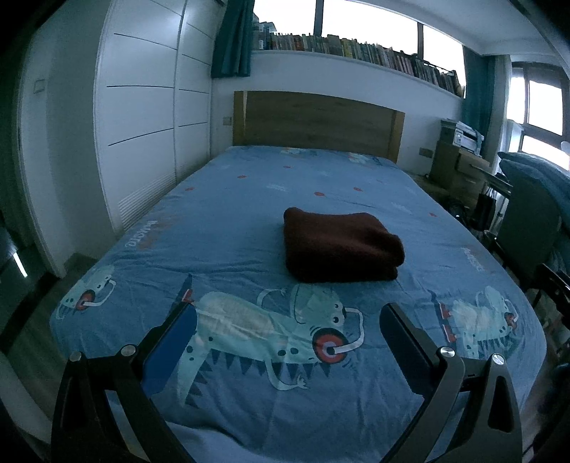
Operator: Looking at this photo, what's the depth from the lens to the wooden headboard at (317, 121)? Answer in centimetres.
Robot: 173 centimetres
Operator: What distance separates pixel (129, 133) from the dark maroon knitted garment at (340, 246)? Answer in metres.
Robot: 1.23 metres
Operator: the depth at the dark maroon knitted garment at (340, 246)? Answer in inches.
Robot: 16 inches
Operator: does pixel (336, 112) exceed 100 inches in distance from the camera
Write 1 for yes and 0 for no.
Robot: 0
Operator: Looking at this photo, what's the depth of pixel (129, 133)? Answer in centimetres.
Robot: 89 centimetres
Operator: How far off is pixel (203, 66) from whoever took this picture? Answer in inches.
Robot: 57 inches
